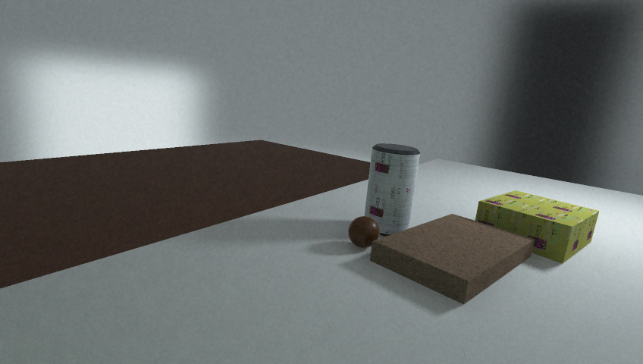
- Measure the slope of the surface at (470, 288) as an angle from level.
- about 89°
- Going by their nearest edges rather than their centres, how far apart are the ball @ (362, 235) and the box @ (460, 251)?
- about 1.3 cm
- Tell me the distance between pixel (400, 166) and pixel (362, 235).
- about 11.0 cm
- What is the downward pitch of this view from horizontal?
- about 14°
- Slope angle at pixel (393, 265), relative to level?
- about 90°
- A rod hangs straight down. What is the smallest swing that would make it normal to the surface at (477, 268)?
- about 0°
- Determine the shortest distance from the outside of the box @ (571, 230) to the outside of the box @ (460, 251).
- about 1.6 cm
